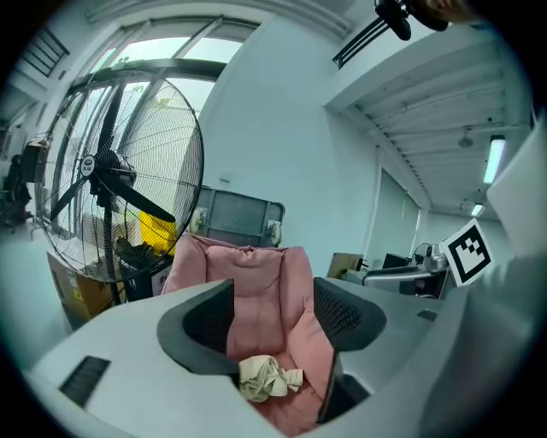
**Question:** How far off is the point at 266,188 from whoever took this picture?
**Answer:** Approx. 115.1 centimetres

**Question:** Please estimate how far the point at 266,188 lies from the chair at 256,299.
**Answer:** Approx. 88.8 centimetres

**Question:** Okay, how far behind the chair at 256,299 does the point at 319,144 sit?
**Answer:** Approx. 72.6 centimetres

